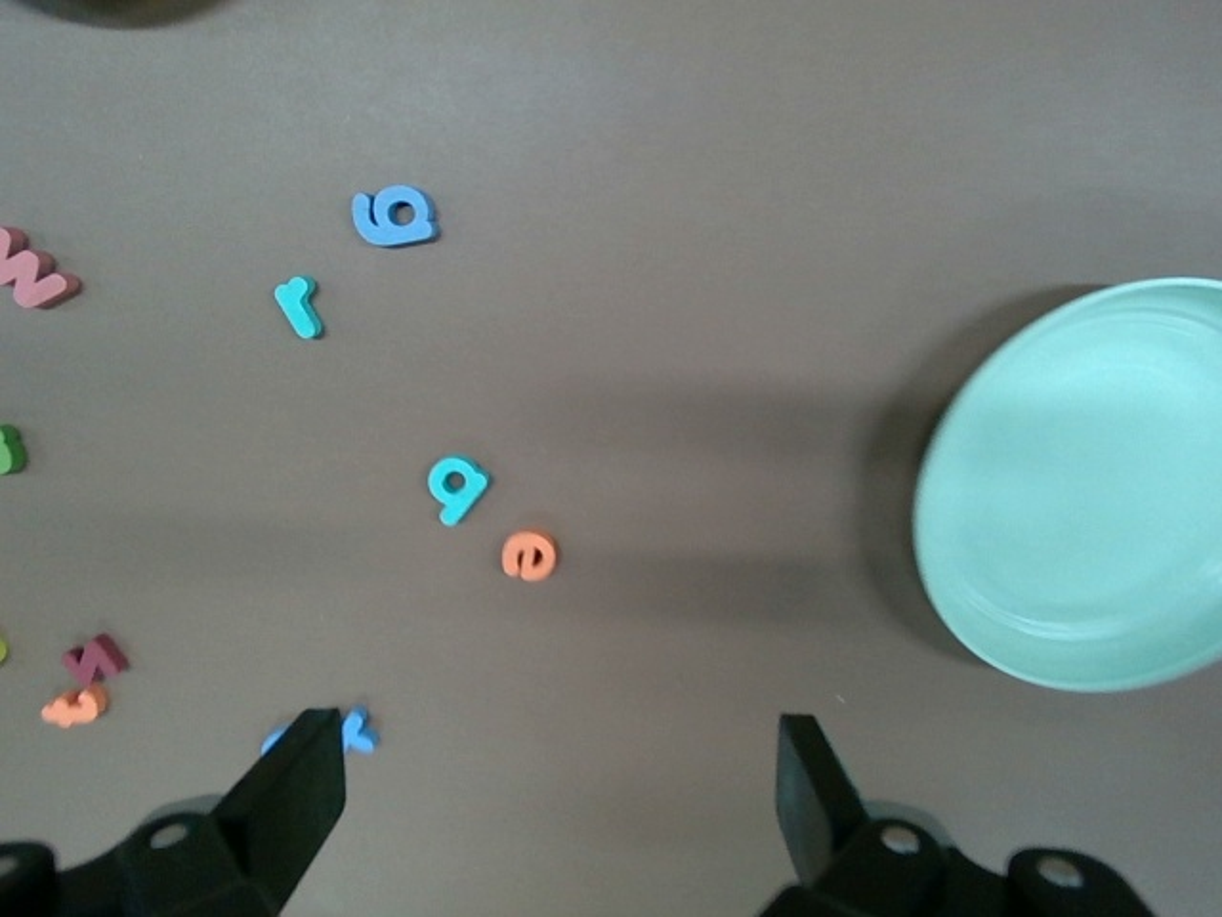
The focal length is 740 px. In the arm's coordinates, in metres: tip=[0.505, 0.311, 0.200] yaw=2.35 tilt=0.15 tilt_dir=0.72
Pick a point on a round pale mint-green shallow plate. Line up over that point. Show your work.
Round pale mint-green shallow plate: pixel (1066, 514)
Spot straight below the gripper: (592, 474)
Error right in the image ≈ 0.231 m
Error up in the image ≈ -0.021 m
Image right, in the arm's axes = (cos(yaw), sin(yaw)) = (cos(2.35), sin(2.35)) = (-0.703, 0.711)
Image up, in the arm's axes = (-sin(yaw), cos(yaw)) = (-0.711, -0.703)
Move = error right × image right + error up × image up = 0.231 × (-0.703, 0.711) + (-0.021) × (-0.711, -0.703) = (-0.147, 0.179) m
Goal = tip + move = (0.505, 0.311) + (-0.147, 0.179) = (0.358, 0.490) m
Length of the move = √((-0.147)² + 0.179²) = 0.232 m
Lined up to begin with (within 0.02 m)? 0.232 ≥ 0.02, so no
